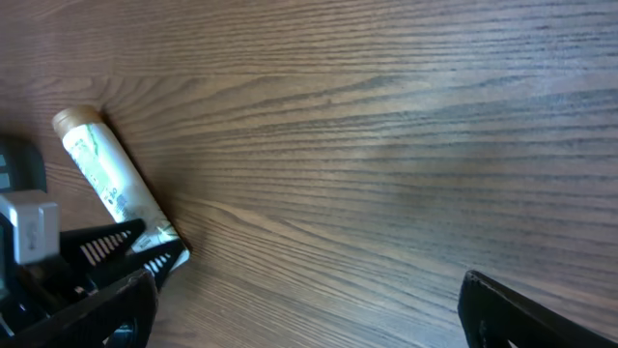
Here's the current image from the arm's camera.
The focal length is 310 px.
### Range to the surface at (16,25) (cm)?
Measured from the camera, the surface at (16,25) is 45.4 cm away.

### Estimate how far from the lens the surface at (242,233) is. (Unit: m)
The surface at (242,233) has a depth from the camera of 0.299 m.

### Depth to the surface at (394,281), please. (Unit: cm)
Looking through the camera, the surface at (394,281) is about 23.2 cm away.

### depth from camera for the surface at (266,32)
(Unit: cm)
Relative to the camera, the surface at (266,32) sits at a depth of 25.3 cm.

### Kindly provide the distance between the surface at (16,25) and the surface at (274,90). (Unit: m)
The surface at (16,25) and the surface at (274,90) sit about 0.466 m from each other.

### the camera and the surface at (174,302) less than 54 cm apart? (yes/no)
yes

